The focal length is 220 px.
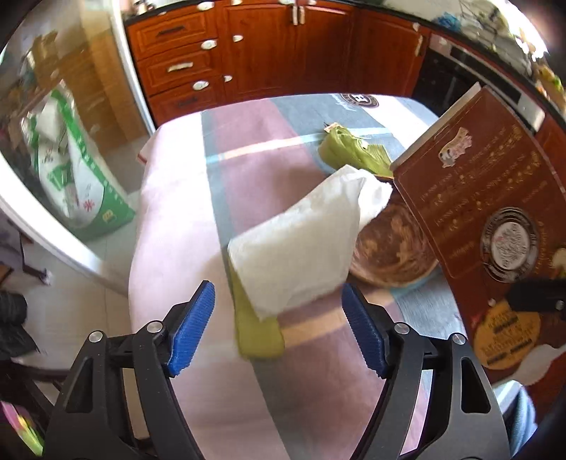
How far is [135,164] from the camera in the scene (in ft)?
2.558

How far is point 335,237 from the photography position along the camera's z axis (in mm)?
142

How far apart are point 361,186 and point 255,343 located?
13.3 centimetres

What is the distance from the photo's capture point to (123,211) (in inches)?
29.10

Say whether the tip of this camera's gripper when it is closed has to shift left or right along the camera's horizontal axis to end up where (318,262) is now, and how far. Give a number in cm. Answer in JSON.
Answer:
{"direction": "right", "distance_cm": 2.8}

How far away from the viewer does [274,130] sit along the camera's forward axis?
0.918ft

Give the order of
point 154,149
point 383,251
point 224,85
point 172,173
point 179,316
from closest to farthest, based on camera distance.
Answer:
point 179,316 < point 383,251 < point 172,173 < point 154,149 < point 224,85

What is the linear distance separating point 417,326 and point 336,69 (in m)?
1.440

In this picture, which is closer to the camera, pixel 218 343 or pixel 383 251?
pixel 218 343

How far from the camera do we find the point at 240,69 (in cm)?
90.7

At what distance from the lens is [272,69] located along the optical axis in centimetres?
96.5

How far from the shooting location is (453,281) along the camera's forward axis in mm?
96

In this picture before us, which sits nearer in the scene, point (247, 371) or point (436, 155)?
point (436, 155)

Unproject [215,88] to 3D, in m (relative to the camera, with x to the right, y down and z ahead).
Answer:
(-0.324, -0.755, 0.948)

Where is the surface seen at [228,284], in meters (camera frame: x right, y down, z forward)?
(-0.039, 0.044, 0.171)

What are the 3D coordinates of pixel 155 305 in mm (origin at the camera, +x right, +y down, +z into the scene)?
(-104, 65, 158)

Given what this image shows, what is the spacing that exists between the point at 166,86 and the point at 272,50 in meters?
0.581

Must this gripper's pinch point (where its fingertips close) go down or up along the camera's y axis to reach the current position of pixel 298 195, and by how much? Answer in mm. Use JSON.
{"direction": "up", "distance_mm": 70}

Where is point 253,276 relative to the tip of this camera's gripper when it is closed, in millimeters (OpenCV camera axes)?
(-16, -2, 23)

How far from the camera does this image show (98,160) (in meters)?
0.564

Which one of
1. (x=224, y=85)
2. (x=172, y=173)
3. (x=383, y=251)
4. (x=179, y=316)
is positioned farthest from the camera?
(x=224, y=85)

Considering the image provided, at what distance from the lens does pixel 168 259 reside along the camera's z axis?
0.181m

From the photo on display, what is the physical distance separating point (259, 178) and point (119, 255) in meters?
0.796

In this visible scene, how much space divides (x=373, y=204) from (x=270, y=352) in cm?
12.8

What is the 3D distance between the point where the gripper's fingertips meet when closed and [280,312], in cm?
3.3

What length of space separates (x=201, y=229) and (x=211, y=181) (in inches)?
2.45

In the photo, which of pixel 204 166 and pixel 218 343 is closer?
pixel 218 343
